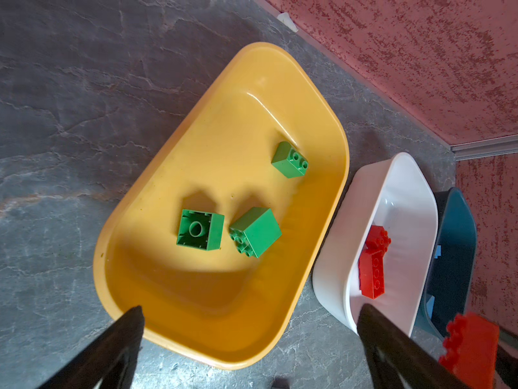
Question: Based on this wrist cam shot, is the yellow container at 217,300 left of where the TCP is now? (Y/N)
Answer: Y

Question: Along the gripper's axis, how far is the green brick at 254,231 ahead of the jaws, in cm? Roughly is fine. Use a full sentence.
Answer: The approach-axis offset between the TCP and the green brick at 254,231 is 12 cm.

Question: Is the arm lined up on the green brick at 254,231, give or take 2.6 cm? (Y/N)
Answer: N

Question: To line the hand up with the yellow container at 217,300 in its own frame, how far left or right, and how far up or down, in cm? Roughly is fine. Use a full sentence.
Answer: The alignment correction needed for the yellow container at 217,300 in the end effector's frame is 3 cm to the left and 11 cm down.

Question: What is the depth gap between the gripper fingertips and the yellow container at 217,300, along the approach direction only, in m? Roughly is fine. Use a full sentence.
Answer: Moving straight along its axis, the tool tip reaches the level of the yellow container at 217,300 after 0.09 m.

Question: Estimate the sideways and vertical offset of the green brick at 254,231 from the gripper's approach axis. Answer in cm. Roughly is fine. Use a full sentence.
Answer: The sideways and vertical offset from the gripper's axis to the green brick at 254,231 is 1 cm to the right and 4 cm down.

